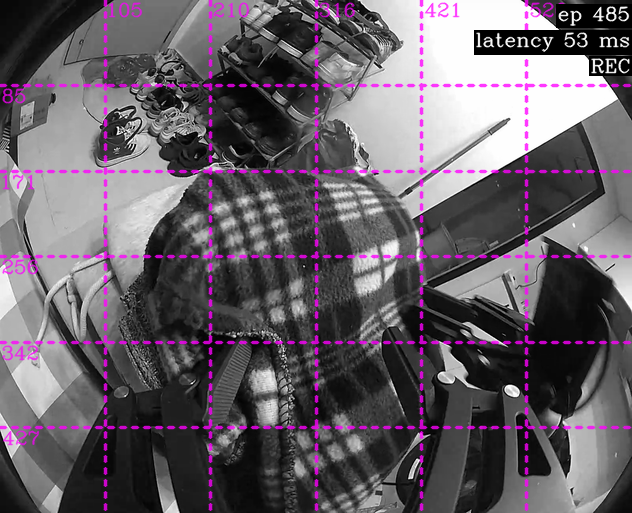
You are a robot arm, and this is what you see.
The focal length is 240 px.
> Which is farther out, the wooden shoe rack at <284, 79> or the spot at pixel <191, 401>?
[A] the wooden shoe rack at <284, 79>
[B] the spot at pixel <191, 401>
[A]
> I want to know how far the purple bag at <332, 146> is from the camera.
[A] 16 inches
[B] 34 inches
[B]
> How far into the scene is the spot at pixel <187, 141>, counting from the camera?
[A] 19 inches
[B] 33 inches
[B]
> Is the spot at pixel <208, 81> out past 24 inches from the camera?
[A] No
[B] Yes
[B]
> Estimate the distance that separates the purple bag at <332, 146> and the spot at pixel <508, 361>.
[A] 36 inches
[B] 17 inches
[A]
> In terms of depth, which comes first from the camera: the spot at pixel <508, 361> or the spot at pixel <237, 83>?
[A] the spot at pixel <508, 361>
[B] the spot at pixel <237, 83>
[A]
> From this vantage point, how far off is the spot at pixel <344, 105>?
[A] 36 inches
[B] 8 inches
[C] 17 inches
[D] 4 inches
[A]
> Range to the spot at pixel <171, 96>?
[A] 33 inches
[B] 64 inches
[A]
